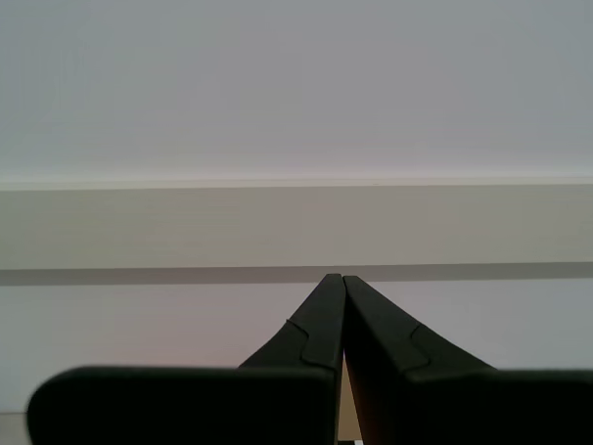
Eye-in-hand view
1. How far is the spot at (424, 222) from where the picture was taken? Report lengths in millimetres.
425 mm
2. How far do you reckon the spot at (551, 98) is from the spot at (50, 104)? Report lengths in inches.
21 in
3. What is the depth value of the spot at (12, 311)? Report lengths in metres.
0.54 m
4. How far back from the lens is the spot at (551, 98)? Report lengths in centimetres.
39 cm
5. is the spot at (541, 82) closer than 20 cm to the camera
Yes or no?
no
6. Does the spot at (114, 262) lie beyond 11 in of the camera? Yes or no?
yes
